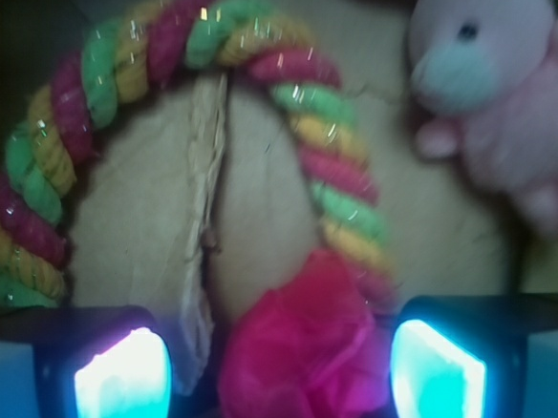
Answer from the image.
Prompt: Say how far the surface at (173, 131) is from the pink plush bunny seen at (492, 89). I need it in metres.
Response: 0.083

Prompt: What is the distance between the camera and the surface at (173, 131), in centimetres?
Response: 9.0

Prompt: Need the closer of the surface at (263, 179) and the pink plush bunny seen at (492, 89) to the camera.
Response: pink plush bunny seen at (492, 89)

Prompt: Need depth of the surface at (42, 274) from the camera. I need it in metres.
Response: 0.077

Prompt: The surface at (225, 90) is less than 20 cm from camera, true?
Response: Yep

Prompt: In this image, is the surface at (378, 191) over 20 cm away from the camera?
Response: Nope

